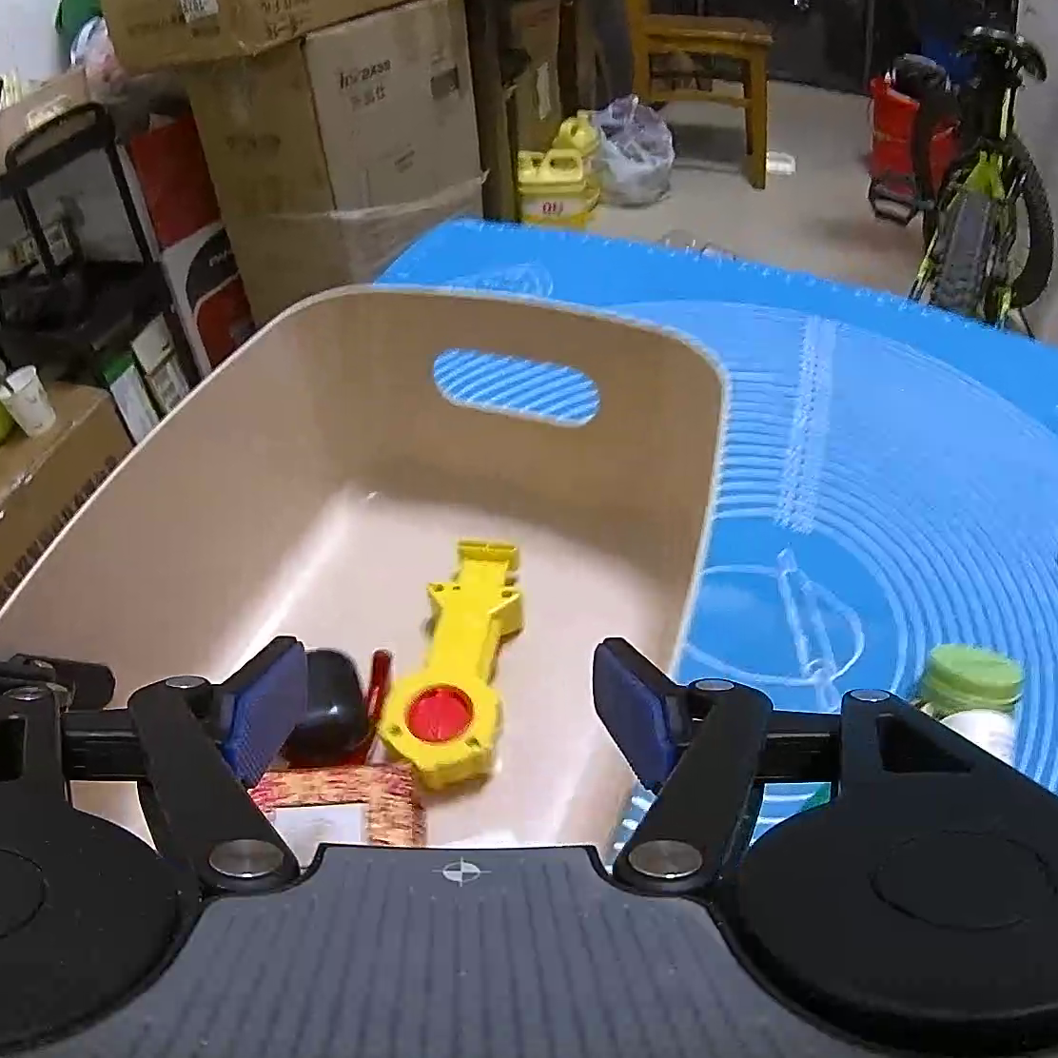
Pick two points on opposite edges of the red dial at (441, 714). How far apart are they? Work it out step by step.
Real size: about 2.5 cm
Edge pixels: (406, 714), (472, 714)
Apparent size = 472 - 406 = 66 px
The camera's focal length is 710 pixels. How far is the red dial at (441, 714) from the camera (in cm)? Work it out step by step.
Depth = focal length * real size / apparent size = 710 * 2.5 / 66 = 26.9 cm
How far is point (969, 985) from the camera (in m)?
0.033
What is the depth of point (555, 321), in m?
0.290
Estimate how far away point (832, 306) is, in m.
0.474
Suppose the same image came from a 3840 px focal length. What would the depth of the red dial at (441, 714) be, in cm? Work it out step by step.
Depth = focal length * real size / apparent size = 3840 * 2.5 / 66 = 145.5 cm
